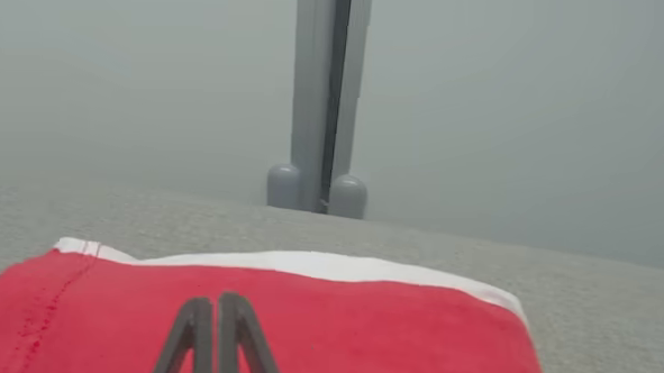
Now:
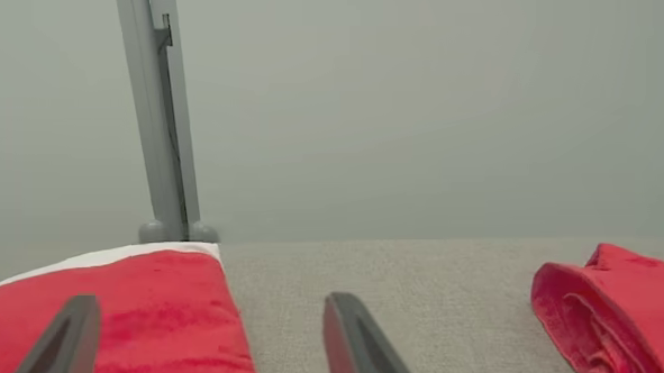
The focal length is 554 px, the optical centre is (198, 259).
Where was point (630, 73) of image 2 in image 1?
out of view
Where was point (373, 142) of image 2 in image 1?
[618, 106]
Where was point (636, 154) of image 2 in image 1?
out of view
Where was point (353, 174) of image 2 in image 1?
[574, 146]
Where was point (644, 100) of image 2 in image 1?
out of view
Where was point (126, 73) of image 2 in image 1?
out of view
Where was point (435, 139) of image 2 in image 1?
out of view
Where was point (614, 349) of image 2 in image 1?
out of view
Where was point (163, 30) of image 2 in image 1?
out of view
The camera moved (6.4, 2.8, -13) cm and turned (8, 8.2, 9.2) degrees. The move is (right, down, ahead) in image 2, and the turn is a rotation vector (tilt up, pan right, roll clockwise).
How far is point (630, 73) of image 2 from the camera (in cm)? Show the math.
Same point in image 1: out of view, so can't triangulate
Depth by eye: about 58.3 cm
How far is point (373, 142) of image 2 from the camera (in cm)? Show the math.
Same point in image 1: (618, 106)
Lens distortion: too large to triangulate
Depth by eye: about 67.2 cm
